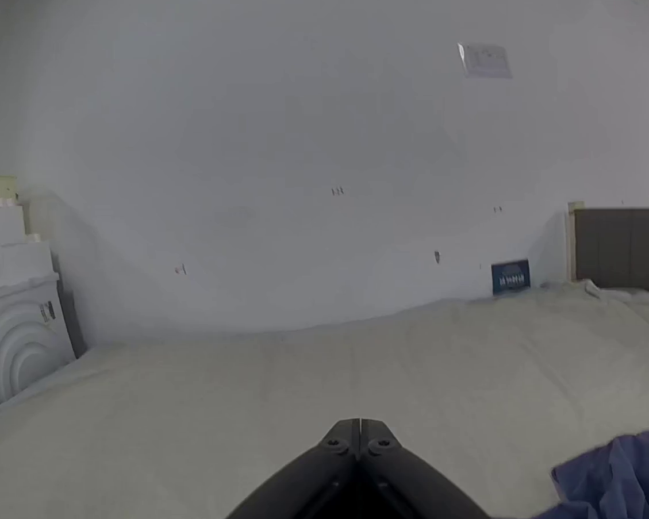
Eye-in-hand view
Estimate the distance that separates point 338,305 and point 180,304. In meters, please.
Approximately 0.627 meters.

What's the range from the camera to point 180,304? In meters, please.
The camera is 1.217 meters from point 180,304.

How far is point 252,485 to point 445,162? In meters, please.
Approximately 1.148 meters.

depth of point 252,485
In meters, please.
That's 0.375 meters.

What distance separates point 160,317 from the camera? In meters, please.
It's 1.227 meters away.

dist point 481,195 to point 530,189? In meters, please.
~0.229 meters

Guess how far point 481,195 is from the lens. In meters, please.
1.129 meters from the camera.

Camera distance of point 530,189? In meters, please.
Maybe 1.115 meters.

